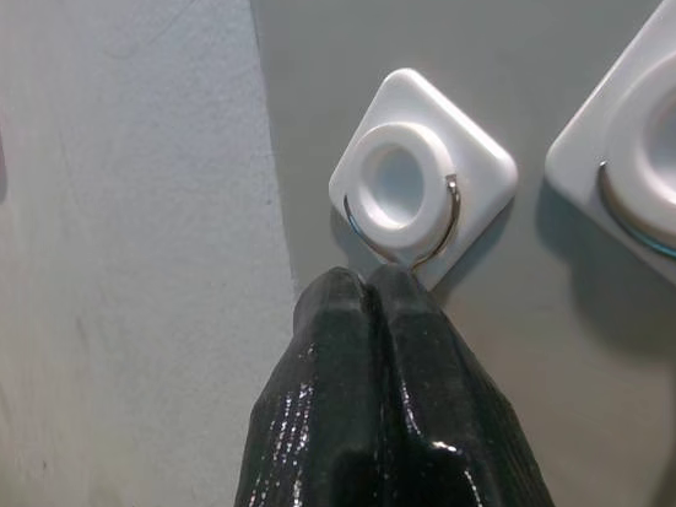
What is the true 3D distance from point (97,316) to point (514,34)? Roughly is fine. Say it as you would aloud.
Thirty centimetres.
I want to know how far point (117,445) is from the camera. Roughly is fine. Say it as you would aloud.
Thirty-two centimetres.
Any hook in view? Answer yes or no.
Yes.
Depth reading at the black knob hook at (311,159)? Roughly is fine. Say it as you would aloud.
No black knob hook in this image.
